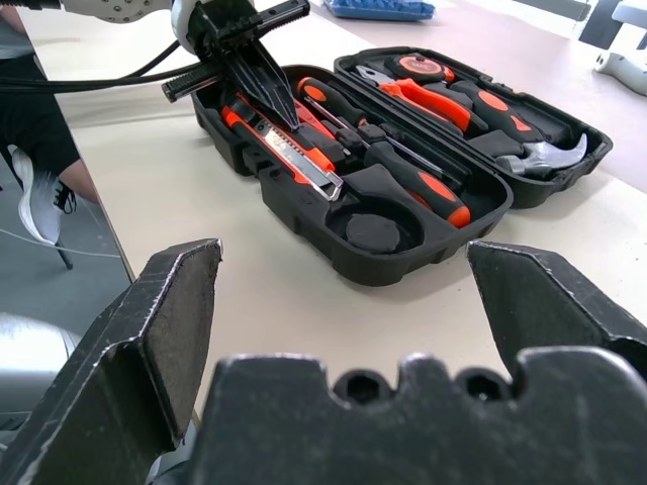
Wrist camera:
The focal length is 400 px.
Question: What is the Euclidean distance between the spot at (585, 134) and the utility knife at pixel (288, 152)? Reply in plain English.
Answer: Straight-line distance, the spot at (585, 134) to the utility knife at pixel (288, 152): 246 mm.

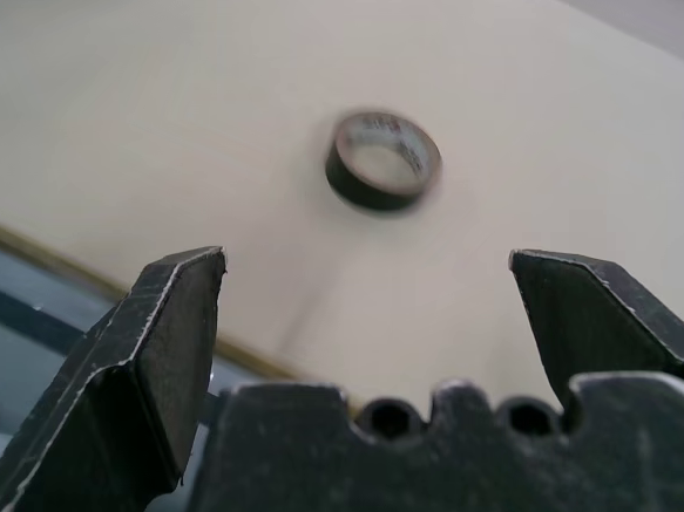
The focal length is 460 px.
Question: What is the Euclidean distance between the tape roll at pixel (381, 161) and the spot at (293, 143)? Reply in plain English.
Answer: Straight-line distance, the tape roll at pixel (381, 161) to the spot at (293, 143): 44 mm.

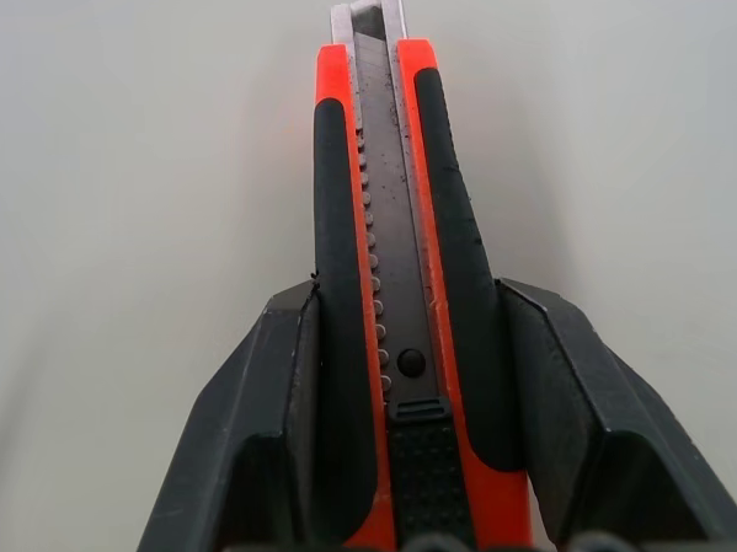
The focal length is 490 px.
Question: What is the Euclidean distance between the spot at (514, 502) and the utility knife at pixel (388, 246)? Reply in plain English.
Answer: Straight-line distance, the spot at (514, 502) to the utility knife at pixel (388, 246): 47 mm.

